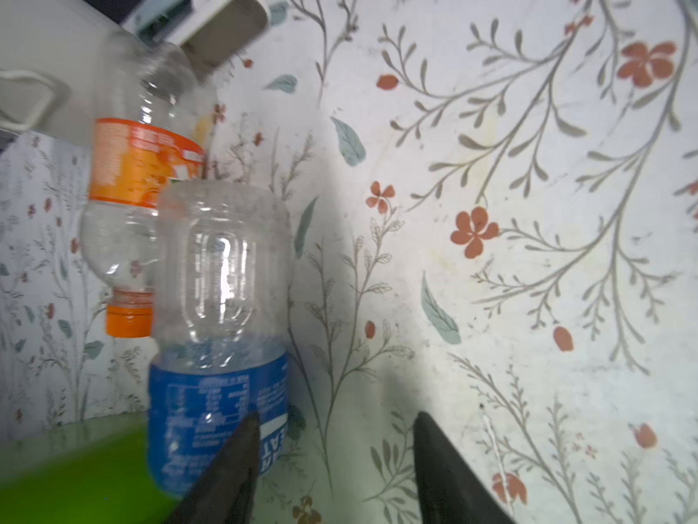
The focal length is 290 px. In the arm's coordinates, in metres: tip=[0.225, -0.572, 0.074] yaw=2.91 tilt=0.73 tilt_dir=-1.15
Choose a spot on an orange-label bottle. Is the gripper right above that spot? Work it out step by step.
Orange-label bottle: pixel (143, 157)
Spot straight below the gripper: (386, 384)
Error right in the image ≈ -0.113 m
Error up in the image ≈ 0.109 m
Image right, in the arm's axes = (cos(yaw), sin(yaw)) = (cos(2.91), sin(2.91)) = (-0.973, 0.230)
Image up, in the arm's axes = (-sin(yaw), cos(yaw)) = (-0.230, -0.973)
Move = error right × image right + error up × image up = -0.113 × (-0.973, 0.230) + 0.109 × (-0.230, -0.973) = (0.085, -0.132) m
New position = tip + move = (0.225, -0.572) + (0.085, -0.132) = (0.310, -0.704) m
Distance to move = √(0.085² + (-0.132)²) = 0.157 m
Lined up (within 0.02 m)? 0.157 ≥ 0.02, so no
